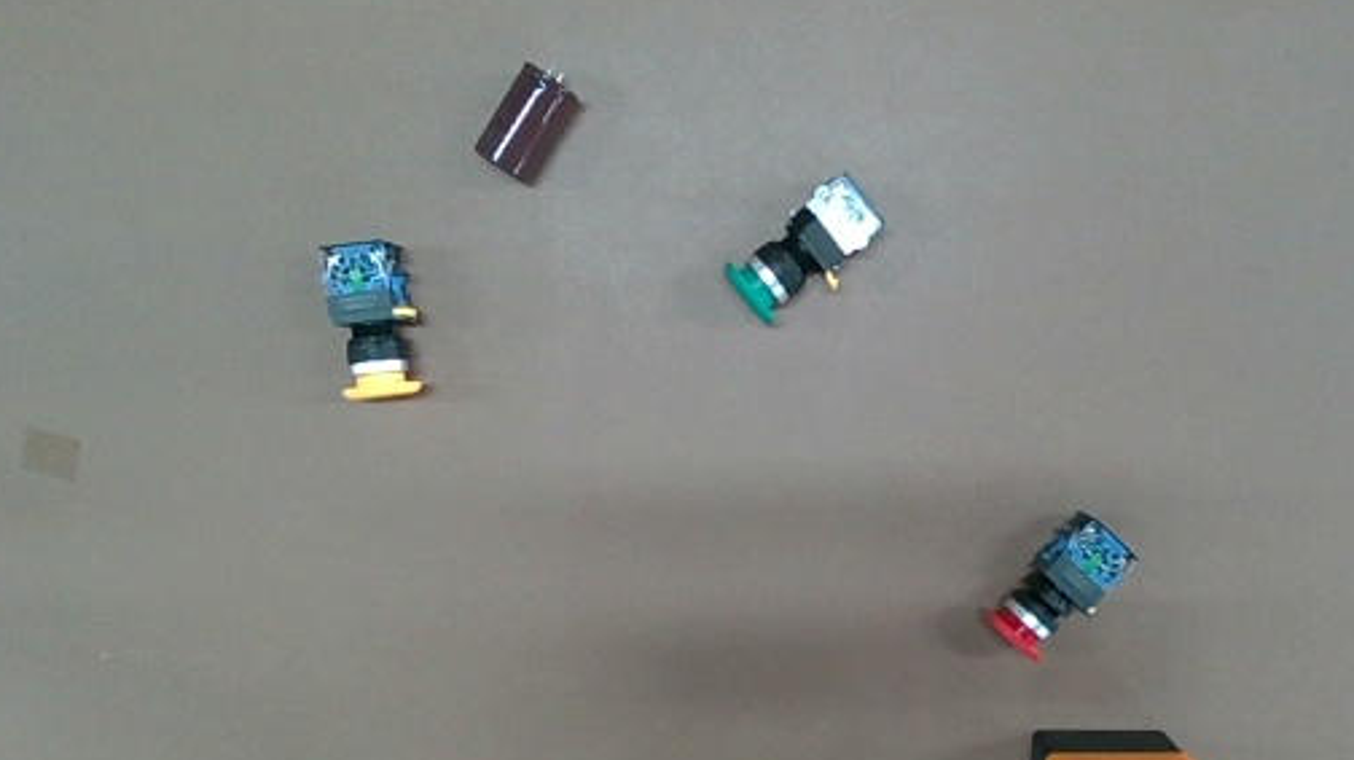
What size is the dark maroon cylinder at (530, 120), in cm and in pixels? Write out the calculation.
Physical size ≈ 5.4 cm
Endpoints: (500, 169), (559, 76)
Size in pixels = √((559 − 500)² + (169 − 76)²) = 110 px
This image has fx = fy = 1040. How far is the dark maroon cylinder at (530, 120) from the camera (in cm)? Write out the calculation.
Depth = focal length × physical size ÷ size in pixels = 1040 × 5.4 ÷ 110 = 51.1 cm
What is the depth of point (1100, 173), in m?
0.531
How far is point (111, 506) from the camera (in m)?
0.567
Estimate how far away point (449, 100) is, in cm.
52.9
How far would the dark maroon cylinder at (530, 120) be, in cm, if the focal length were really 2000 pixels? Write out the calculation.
Depth = focal length × physical size ÷ size in pixels = 2000 × 5.4 ÷ 110 = 98.2 cm
